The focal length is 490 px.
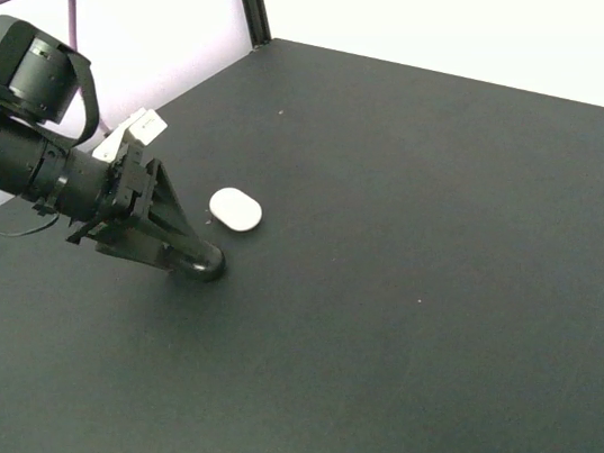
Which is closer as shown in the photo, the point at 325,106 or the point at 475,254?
the point at 475,254

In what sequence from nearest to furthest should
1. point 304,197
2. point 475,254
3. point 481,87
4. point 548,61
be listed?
point 475,254
point 304,197
point 548,61
point 481,87

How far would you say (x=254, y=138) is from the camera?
0.645 metres

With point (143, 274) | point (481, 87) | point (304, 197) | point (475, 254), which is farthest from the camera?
point (481, 87)

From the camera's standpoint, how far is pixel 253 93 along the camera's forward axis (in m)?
0.738

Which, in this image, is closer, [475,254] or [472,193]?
[475,254]

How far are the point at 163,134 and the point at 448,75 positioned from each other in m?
0.411

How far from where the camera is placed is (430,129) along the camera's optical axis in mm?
597

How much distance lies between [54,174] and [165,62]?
1.658 ft

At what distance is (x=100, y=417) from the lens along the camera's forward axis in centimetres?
38.0

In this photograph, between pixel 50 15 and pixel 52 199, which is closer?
pixel 52 199

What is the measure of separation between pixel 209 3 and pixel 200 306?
591 millimetres

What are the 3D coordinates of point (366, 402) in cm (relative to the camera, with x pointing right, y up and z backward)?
(4.7, -12.9, -35.8)

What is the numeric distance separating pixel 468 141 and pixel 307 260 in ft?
0.817

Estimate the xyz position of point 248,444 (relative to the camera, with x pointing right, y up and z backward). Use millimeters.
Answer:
(-39, -156, -348)

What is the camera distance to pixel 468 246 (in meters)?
0.452

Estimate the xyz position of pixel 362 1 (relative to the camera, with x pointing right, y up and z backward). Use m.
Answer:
(0.091, 0.338, -0.728)

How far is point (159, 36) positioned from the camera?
2.527ft

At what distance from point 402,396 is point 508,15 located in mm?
487

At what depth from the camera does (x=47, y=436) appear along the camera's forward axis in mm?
375

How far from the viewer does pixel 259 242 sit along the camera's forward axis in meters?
0.498

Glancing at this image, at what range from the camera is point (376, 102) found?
66.1 cm

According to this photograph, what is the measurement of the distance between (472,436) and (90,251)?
0.416 m
